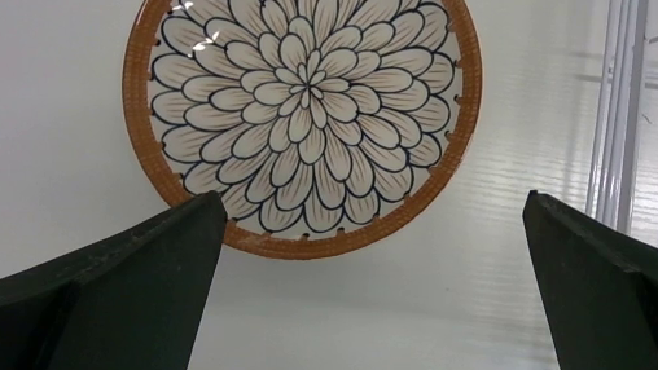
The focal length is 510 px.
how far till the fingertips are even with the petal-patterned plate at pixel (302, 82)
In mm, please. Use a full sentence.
The petal-patterned plate at pixel (302, 82) lies ahead of the gripper tips, along the gripper axis, by 148 mm.

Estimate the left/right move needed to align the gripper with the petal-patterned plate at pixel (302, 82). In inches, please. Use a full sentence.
Laterally, the petal-patterned plate at pixel (302, 82) lies away from the gripper tips by 1.9 in left.

